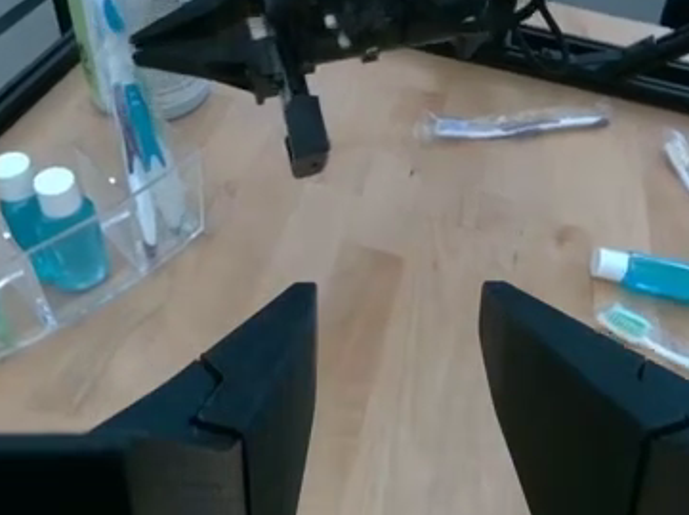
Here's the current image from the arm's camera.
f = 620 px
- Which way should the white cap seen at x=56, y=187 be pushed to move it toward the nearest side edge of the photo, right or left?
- Left
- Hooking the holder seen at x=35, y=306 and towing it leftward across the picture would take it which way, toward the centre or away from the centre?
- Away from the centre
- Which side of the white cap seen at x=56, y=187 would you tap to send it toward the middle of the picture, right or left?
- Left
